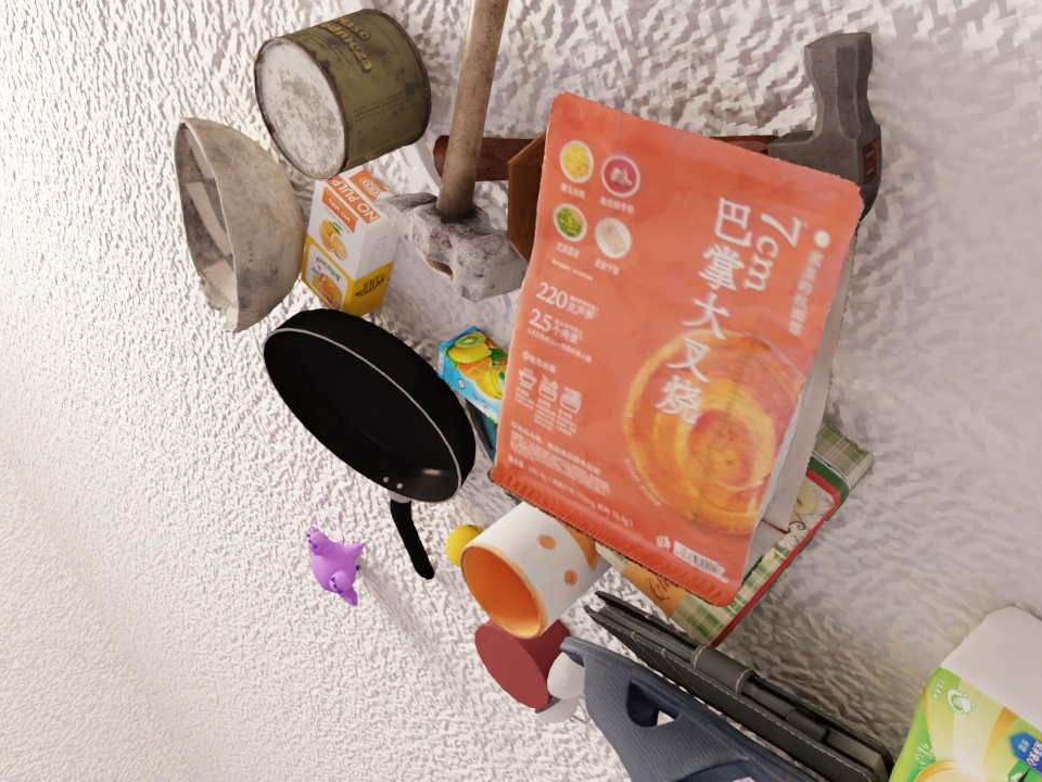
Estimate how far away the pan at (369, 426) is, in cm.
89.2
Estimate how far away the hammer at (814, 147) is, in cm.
55.6
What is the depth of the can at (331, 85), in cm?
63.6
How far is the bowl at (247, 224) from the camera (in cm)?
83.0
